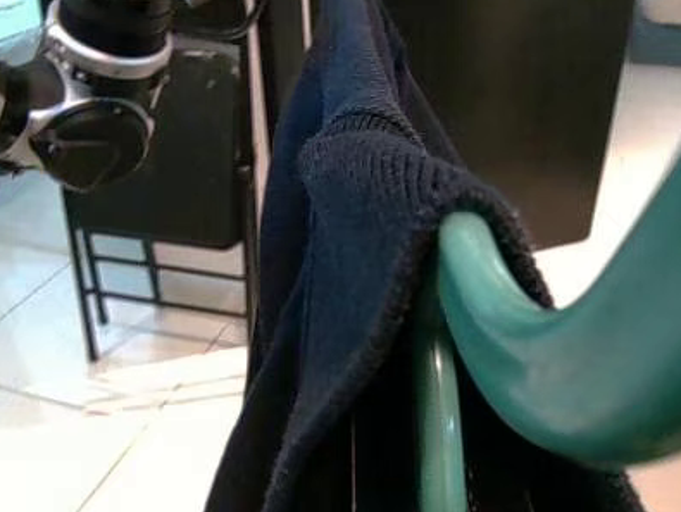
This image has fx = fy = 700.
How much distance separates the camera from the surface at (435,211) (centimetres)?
I'd say 6.8 cm.
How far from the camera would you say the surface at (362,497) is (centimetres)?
6.7 cm or so.
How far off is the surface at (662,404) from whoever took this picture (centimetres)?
5.6 cm, roughly.
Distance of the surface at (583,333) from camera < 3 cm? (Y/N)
N
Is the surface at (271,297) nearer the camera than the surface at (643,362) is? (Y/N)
N
